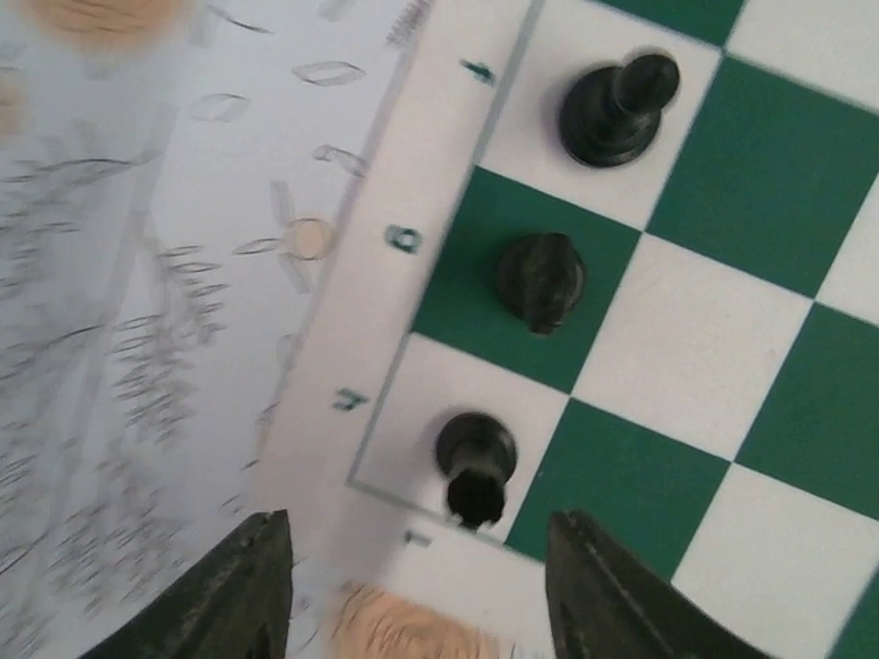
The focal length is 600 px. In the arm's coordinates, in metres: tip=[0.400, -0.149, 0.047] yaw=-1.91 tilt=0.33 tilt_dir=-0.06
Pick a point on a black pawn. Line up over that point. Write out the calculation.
Black pawn: pixel (474, 442)
Going straight down, the gripper lands at: (433, 464)
Offset right in the picture ≈ 0.009 m
Offset up in the picture ≈ 0.007 m
Picture right, in the arm's axes = (cos(yaw), sin(yaw)) = (cos(-1.91), sin(-1.91)) = (-0.333, -0.943)
Picture up, in the arm's axes = (-sin(yaw), cos(yaw)) = (0.943, -0.333)
Move = offset right · picture right + offset up · picture up = 0.009 · (-0.333, -0.943) + 0.007 · (0.943, -0.333) = (0.004, -0.011) m
Target = tip + move = (0.400, -0.149) + (0.004, -0.011) = (0.404, -0.160) m
Distance to move = √(0.004² + (-0.011)²) = 0.012 m
Already lined up (within 0.02 m)? 0.012 < 0.02, so yes
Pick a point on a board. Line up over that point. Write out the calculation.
Board: pixel (740, 411)
Going straight down, the gripper lands at: (433, 464)
Offset right in the picture ≈ 0.064 m
Offset up in the picture ≈ 0.013 m
Picture right, in the arm's axes = (cos(yaw), sin(yaw)) = (cos(-1.91), sin(-1.91)) = (-0.333, -0.943)
Picture up, in the arm's axes = (-sin(yaw), cos(yaw)) = (0.943, -0.333)
Move = offset right · picture right + offset up · picture up = 0.064 · (-0.333, -0.943) + 0.013 · (0.943, -0.333) = (-0.009, -0.065) m
Target = tip + move = (0.400, -0.149) + (-0.009, -0.065) = (0.391, -0.214) m
Distance to move = √((-0.009)² + (-0.065)²) = 0.066 m
Already lined up (within 0.02 m)? 0.066 ≥ 0.02, so no
